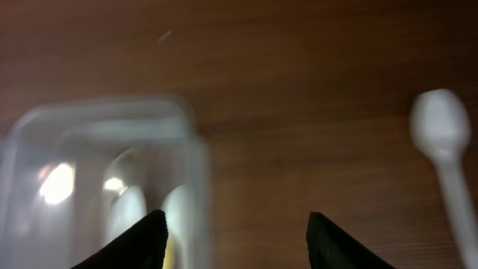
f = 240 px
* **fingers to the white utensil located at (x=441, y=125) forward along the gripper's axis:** 5 inches.
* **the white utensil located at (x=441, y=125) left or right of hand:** Right.
